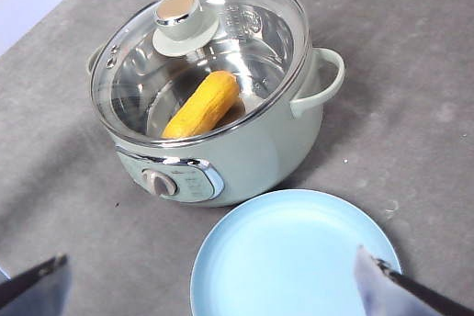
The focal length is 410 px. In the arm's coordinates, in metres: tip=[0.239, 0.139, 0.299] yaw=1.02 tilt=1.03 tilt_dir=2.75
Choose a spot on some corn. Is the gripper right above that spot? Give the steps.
Corn: pixel (200, 104)
Where the gripper would land: below the image
Offset right in the image ~ -0.067 m
Offset up in the image ~ 0.290 m
Image right, in the arm's axes = (cos(yaw), sin(yaw)) = (cos(1.02), sin(1.02)) = (0.523, 0.852)
Image up, in the arm's axes = (-sin(yaw), cos(yaw)) = (-0.852, 0.523)
Move = offset right * image right + offset up * image up = -0.067 * (0.523, 0.852) + 0.290 * (-0.852, 0.523) = (-0.282, 0.095) m
New position = tip + move = (0.239, 0.139) + (-0.282, 0.095) = (-0.043, 0.234) m
Distance to move = sqrt((-0.282)**2 + 0.095**2) = 0.298 m
Lined up (within 0.02 m)? 0.298 >= 0.02, so no
